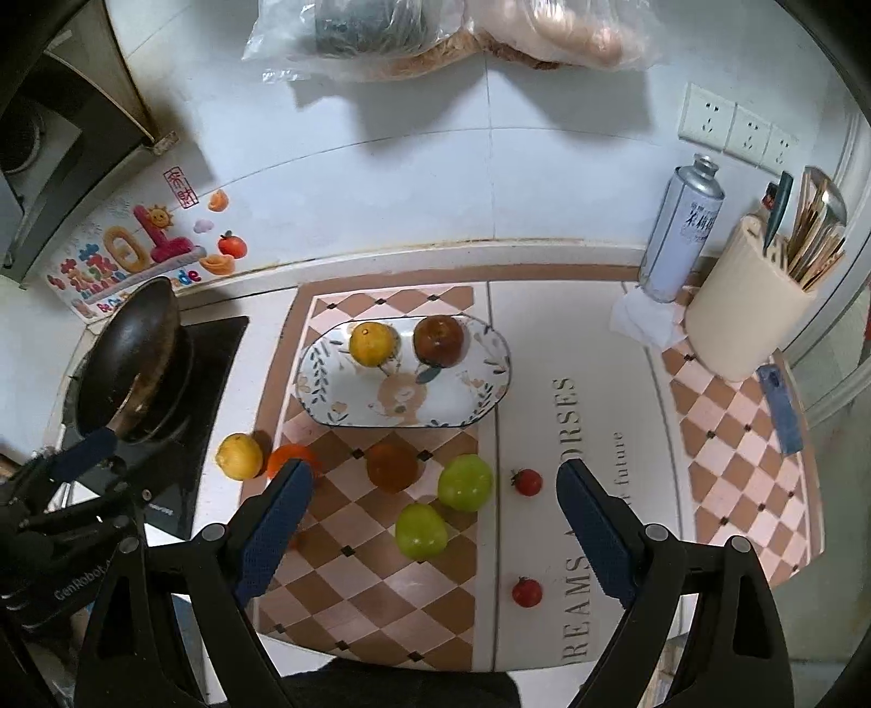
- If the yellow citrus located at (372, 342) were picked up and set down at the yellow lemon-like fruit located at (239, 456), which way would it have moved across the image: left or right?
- left
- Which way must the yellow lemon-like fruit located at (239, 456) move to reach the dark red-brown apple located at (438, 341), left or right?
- right
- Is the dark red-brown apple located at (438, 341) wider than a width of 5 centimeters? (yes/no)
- yes
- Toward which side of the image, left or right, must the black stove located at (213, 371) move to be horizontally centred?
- right
